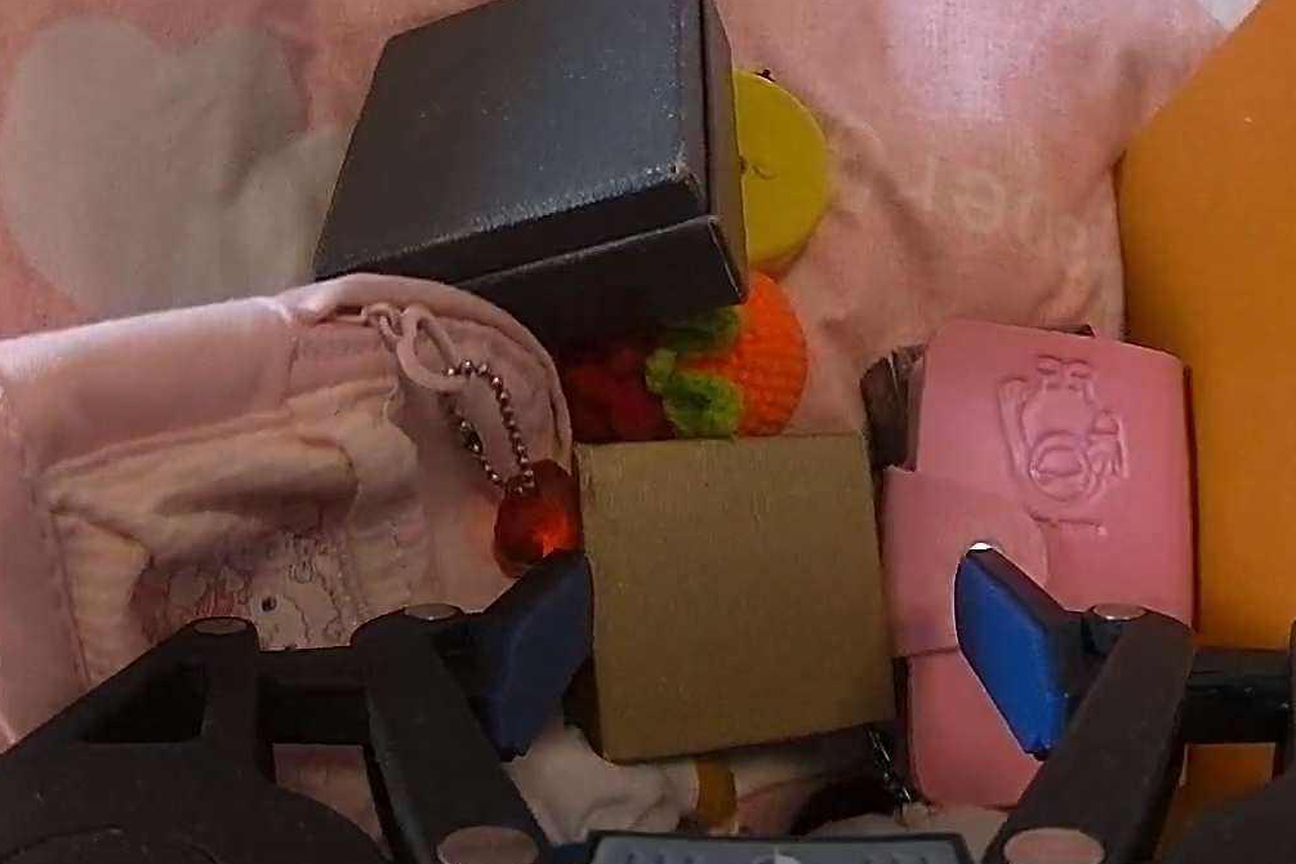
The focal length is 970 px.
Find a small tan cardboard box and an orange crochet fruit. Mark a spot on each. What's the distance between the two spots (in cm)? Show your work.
Small tan cardboard box: pixel (733, 591), depth ≈ 16.6 cm
Orange crochet fruit: pixel (758, 372), depth ≈ 18.2 cm
Offset across the image ≈ 3.8 cm
Depth offset = 18.2 − 16.6 = 1.6 cm
Total distance = √(offset across the image² + depth offset²) = √(3.8² + 1.6²) = 4.1 cm
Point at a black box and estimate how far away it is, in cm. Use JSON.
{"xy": [539, 152], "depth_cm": 15.7}
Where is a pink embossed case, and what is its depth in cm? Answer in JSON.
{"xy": [1042, 475], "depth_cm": 19.2}
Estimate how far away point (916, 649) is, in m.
0.17
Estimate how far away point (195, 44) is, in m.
0.15
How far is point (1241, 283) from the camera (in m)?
0.20
